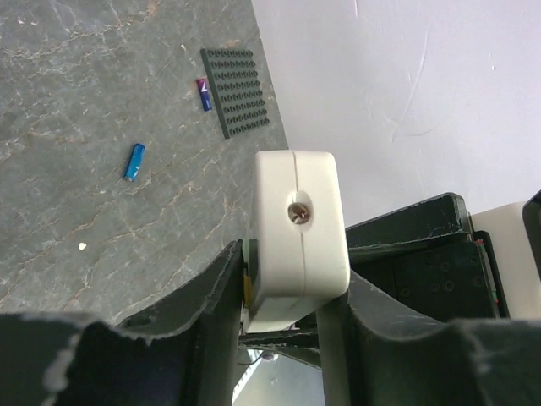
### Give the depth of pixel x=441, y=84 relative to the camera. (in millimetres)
Estimated at 618 millimetres.

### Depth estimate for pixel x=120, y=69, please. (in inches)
I'd say 15.3 inches.

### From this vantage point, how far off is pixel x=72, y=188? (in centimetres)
Roughly 33.1 centimetres from the viewpoint.

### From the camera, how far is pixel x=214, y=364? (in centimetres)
8.8 centimetres or so.

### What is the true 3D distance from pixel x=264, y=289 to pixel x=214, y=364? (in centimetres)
Somewhere around 2.3 centimetres.

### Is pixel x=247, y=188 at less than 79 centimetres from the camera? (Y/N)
Y

